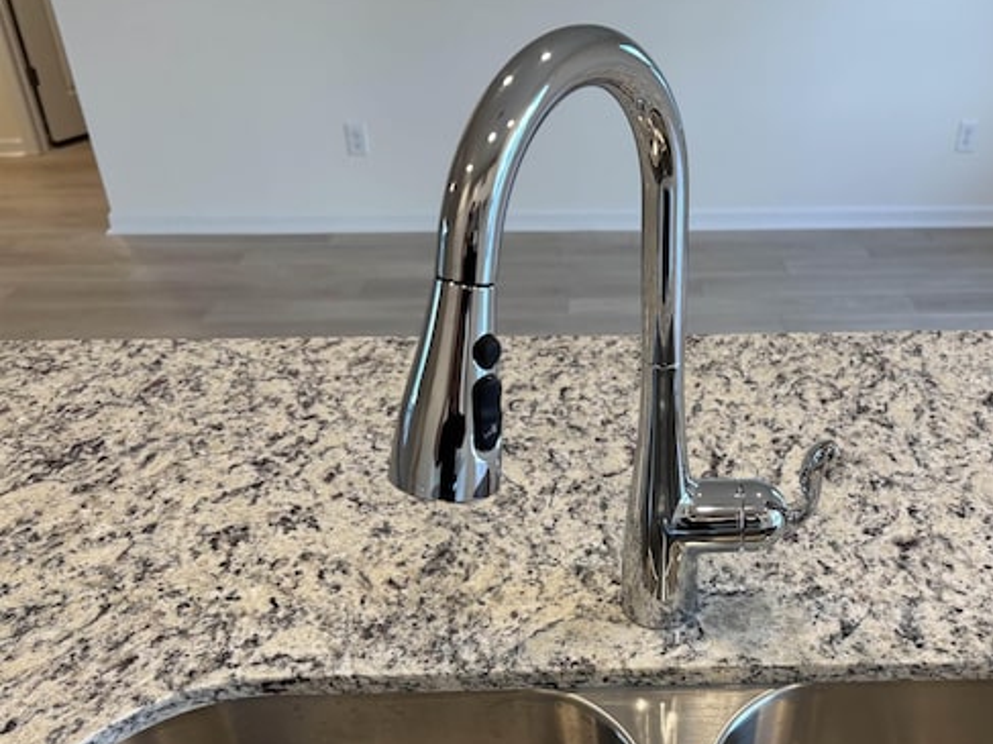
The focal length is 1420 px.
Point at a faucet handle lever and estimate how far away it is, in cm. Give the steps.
Location: (812, 480)
Endpoints: (792, 526), (828, 441)
Span in the image = √((828 − 792)² + (526 − 441)²) = 92 px
Physical span ≈ 6.7 cm
Depth = focal length × physical span / span in the image = 1420 × 6.7 / 92 = 103.4 cm
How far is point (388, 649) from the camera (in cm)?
105.4
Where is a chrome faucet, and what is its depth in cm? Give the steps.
Location: (472, 347)
Endpoints: (512, 58), (651, 624)
Span in the image = √((651 − 512)² + (624 − 58)²) = 583 px
Physical span ≈ 35.3 cm
Depth = focal length × physical span / span in the image = 1420 × 35.3 / 583 = 86.0 cm
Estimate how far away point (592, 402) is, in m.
1.353
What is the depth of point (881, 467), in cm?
125.7
